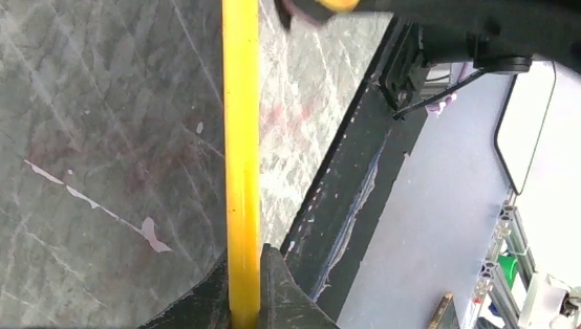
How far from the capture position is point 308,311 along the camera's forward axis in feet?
0.286

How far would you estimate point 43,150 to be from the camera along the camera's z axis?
0.247 metres

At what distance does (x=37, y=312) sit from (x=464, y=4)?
26.5 cm

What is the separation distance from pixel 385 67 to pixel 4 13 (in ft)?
1.194

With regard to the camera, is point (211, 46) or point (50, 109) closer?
point (50, 109)

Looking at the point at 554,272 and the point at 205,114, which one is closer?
the point at 205,114

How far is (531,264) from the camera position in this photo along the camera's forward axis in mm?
1027

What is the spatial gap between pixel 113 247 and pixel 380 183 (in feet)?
1.029

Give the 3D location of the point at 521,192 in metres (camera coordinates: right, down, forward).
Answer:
(0.464, 0.057, 0.919)

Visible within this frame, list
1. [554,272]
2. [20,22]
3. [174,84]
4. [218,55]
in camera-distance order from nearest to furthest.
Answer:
[20,22], [174,84], [218,55], [554,272]

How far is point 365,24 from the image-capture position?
0.470 metres

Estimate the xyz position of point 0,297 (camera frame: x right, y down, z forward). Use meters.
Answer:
(-0.158, 0.072, 0.235)

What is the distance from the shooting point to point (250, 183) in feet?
0.307

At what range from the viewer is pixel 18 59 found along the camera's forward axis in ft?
0.773

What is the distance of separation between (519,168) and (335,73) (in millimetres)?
617

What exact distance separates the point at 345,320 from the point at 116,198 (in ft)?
1.003

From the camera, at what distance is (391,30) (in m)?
0.503

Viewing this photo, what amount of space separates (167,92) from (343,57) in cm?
20.3

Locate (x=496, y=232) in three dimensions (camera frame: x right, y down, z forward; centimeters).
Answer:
(38.7, 12.8, 85.4)

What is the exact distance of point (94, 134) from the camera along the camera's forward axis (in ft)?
0.883

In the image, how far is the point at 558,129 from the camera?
3.777ft

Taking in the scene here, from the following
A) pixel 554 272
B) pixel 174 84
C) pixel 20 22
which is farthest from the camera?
pixel 554 272

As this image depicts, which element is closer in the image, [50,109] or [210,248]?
[50,109]
